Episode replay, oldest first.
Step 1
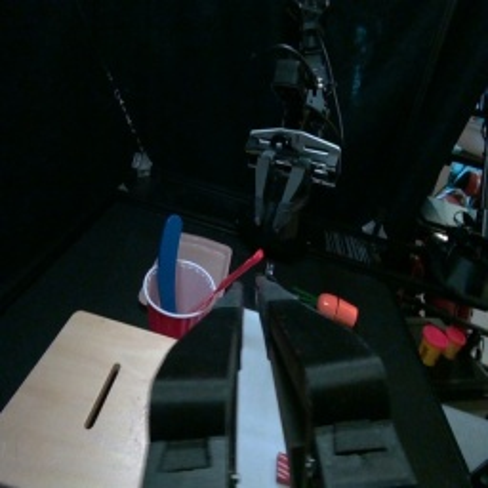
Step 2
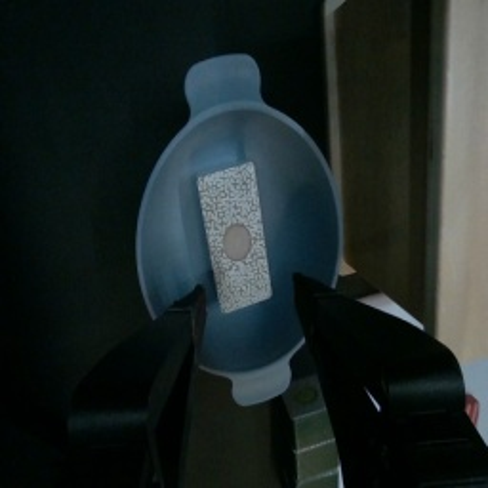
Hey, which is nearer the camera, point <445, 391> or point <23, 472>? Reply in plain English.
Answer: Point <445, 391> is the nearer one.
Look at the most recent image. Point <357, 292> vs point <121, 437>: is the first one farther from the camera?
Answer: yes
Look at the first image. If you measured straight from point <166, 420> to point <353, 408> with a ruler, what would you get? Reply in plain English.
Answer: Straight line: 4.4 cm.
